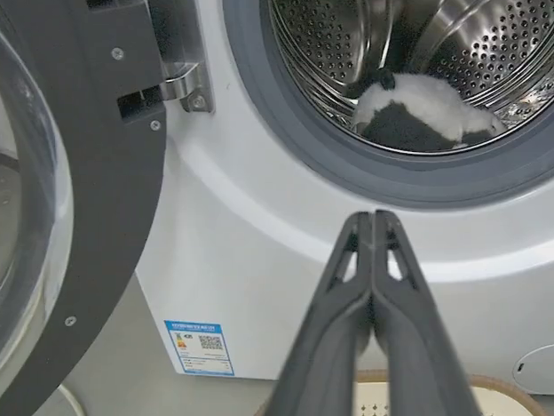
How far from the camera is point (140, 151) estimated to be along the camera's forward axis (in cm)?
34.5

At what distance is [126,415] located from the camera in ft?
2.05

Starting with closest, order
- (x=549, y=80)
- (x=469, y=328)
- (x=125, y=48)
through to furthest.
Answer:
1. (x=125, y=48)
2. (x=549, y=80)
3. (x=469, y=328)

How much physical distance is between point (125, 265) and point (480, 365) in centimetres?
41.0

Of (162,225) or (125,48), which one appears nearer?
(125,48)

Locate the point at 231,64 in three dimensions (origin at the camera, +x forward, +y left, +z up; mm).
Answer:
(372, 37, 118)

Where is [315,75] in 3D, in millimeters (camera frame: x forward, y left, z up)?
(451, -38, 137)

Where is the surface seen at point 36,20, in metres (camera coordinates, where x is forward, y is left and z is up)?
(0.268, 0.130, 0.104)

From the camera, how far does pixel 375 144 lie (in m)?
0.48

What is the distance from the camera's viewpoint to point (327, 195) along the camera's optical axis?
1.393 feet

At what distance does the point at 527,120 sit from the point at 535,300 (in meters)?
0.19

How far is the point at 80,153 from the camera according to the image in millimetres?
314

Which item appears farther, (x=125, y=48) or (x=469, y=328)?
(x=469, y=328)

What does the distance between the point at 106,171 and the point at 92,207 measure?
27 mm

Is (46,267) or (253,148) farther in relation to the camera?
(253,148)

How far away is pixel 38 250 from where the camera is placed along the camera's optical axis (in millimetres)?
261

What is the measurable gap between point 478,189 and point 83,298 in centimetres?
33.4

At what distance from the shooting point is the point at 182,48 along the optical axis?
365 mm

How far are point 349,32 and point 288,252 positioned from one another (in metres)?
0.23

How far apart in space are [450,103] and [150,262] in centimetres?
37.7

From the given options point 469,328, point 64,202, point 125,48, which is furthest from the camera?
point 469,328

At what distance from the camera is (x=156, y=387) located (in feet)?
2.13

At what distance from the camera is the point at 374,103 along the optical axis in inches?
19.17
